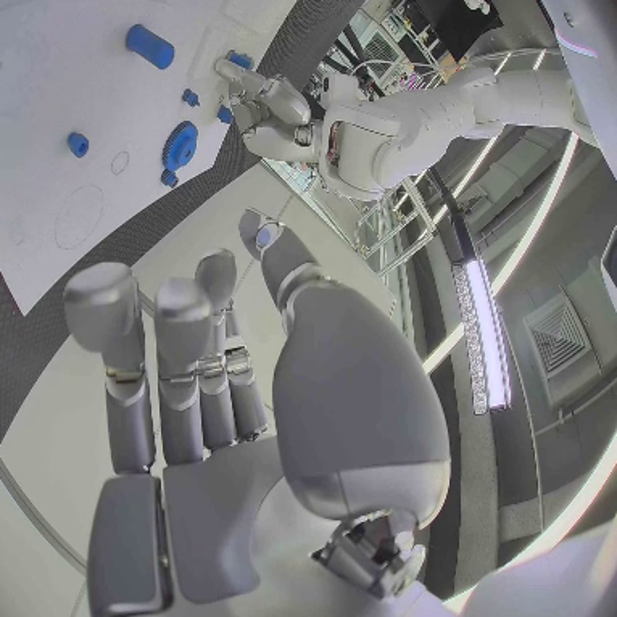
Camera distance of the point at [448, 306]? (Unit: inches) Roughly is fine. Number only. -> 98
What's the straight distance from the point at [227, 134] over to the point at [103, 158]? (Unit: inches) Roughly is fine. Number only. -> 12
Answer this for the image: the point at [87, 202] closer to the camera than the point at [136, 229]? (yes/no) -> yes
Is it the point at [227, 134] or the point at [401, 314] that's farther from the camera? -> point at [401, 314]
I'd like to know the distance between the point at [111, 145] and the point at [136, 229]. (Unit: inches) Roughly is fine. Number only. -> 7
